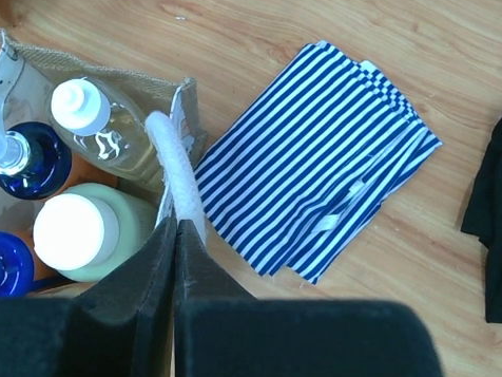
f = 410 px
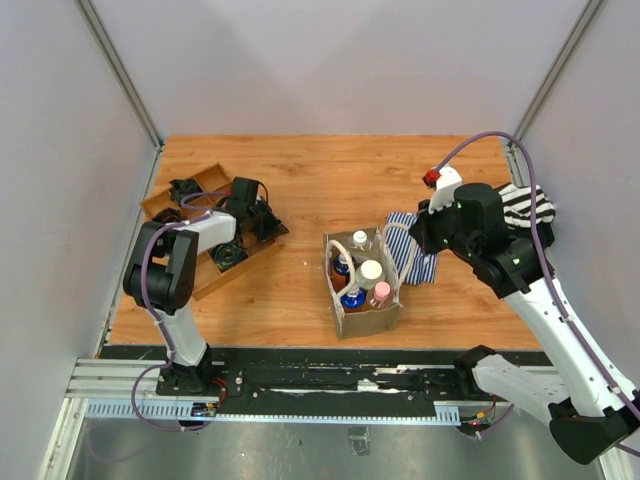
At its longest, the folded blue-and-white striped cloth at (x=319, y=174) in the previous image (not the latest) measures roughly 21.8 centimeters.
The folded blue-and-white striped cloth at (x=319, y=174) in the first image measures 15.4 centimeters across.
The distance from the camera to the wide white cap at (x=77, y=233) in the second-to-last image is 25.1 centimeters.
